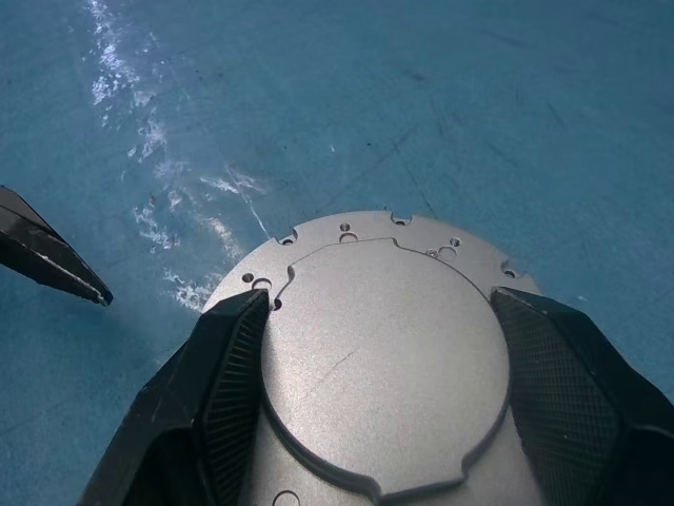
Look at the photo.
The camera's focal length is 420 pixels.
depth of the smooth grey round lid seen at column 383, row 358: 8.9 centimeters
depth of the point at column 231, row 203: 18.0 centimeters
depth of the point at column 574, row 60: 21.5 centimeters
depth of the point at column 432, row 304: 9.8 centimeters
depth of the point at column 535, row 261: 15.4 centimeters
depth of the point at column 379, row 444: 7.7 centimeters
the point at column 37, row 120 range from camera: 22.1 centimeters
